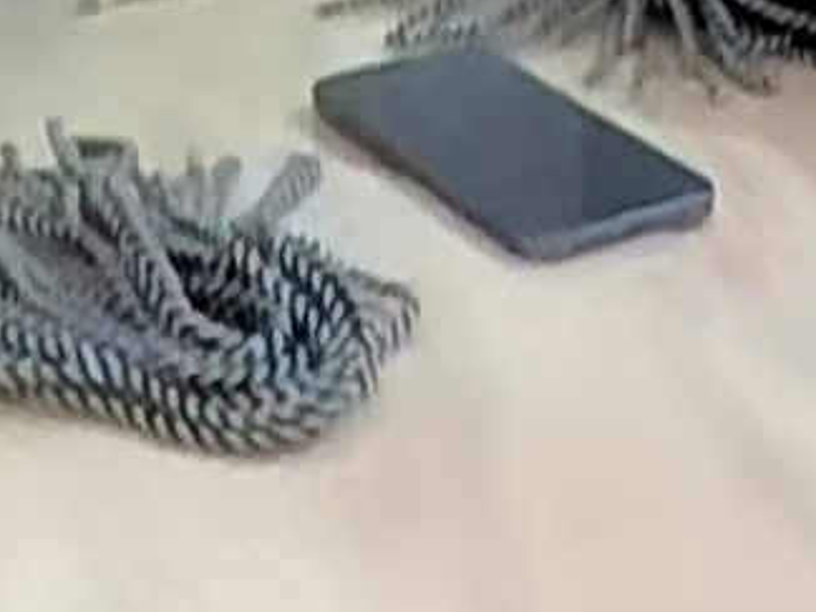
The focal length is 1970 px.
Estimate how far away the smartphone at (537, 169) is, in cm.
63.8
